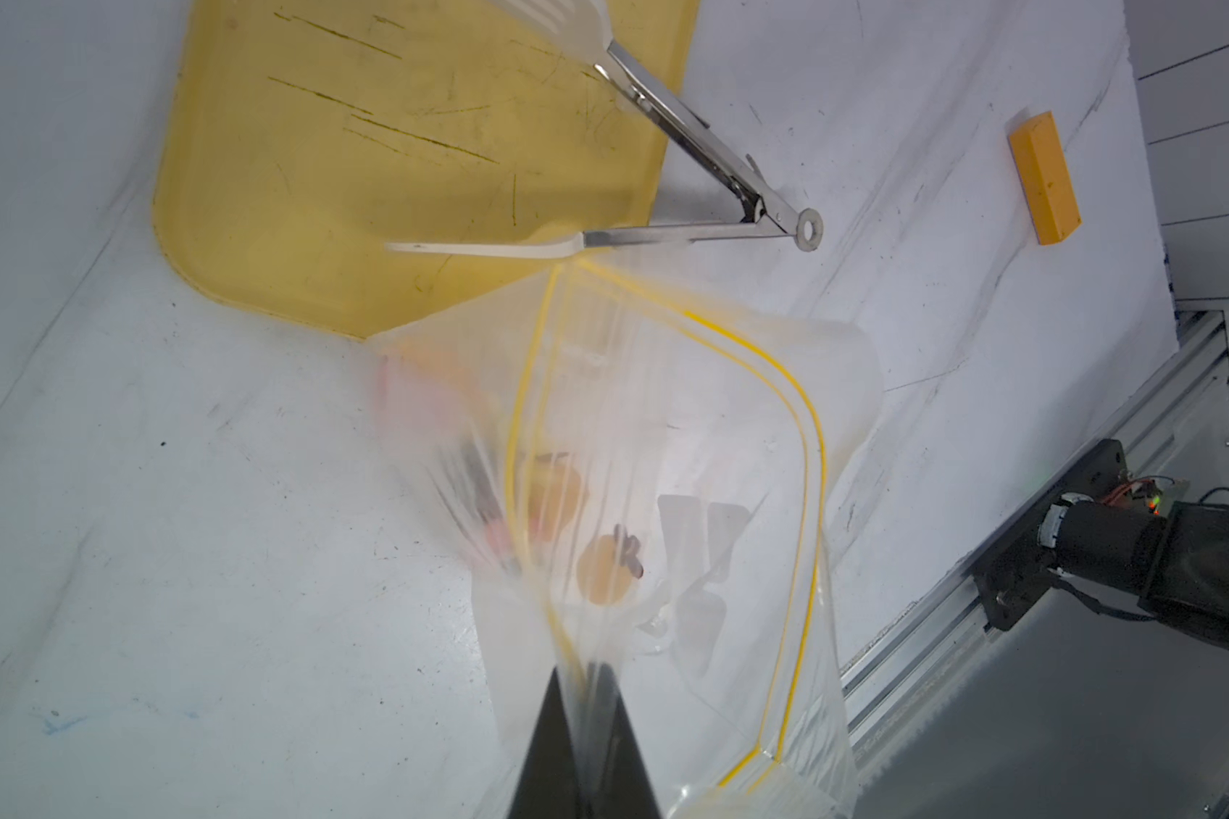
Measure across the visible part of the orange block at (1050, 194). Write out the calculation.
Physical span ≈ 9.3 cm
Opposite edges: (1028, 118), (1064, 240)
Span in pixels = √((1064 - 1028)² + (240 - 118)²) = 127 px
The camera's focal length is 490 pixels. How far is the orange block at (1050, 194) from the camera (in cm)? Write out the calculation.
Distance from the camera = focal length × physical span / span in pixels = 490 × 9.3 / 127 = 35.9 cm
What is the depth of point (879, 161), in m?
0.336
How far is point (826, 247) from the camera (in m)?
0.329
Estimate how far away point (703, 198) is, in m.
0.296
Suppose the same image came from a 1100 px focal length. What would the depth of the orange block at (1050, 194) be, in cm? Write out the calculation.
Distance from the camera = focal length × physical span / span in pixels = 1100 × 9.3 / 127 = 80.6 cm
